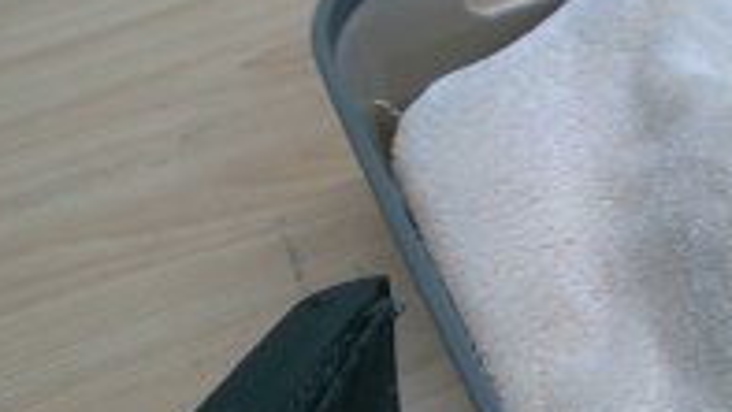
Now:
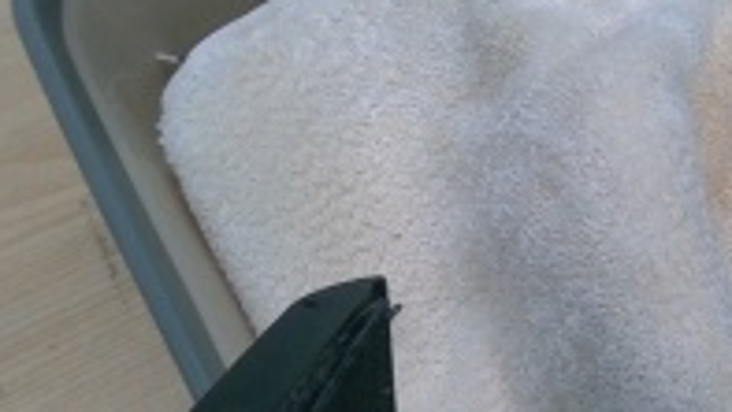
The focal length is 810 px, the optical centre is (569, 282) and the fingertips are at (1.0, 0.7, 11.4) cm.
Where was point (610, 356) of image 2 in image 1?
out of view
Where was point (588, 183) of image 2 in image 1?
out of view
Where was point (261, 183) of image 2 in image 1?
[476, 184]
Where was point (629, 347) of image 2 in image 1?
out of view
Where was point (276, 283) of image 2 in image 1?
[482, 260]
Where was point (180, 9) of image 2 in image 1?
[402, 67]
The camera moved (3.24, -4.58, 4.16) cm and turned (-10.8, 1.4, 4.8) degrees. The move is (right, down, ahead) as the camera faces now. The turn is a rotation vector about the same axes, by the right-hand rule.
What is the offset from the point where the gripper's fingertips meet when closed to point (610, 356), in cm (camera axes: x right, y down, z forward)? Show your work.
Match in image 1: out of view, so can't triangulate
Depth by eye ≈ 14.2 cm
Right of the camera = (x − centre x) × depth ÷ focal length = (610 − 569) × 14.2 ÷ 810 = 0.7 cm
Down from the camera = (y − centre y) × depth ÷ focal length = (356 − 282) × 14.2 ÷ 810 = 1.3 cm
From the fingertips = (right, down, depth) − fingertips = (0.7, 1.3, 14.2) − (1.0, 0.7, 11.4) = (-0.3, 0.6, 2.8) cm
Between the fingers? no
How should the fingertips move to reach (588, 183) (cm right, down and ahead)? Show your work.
Match in image 1: out of view, so can't triangulate
Depth by eye ≈ 15.0 cm
Right of the camera = (x − centre x) × depth ÷ focal length = (588 − 569) × 15.0 ÷ 810 = 0.4 cm
Down from the camera = (y − centre y) × depth ÷ focal length = (183 − 282) × 15.0 ÷ 810 = -1.8 cm
From the fingertips = (right, down, depth) − fingertips = (0.4, -1.8, 15.0) − (1.0, 0.7, 11.4) = (-0.6, -2.5, 3.6) cm
Between the fingers? no
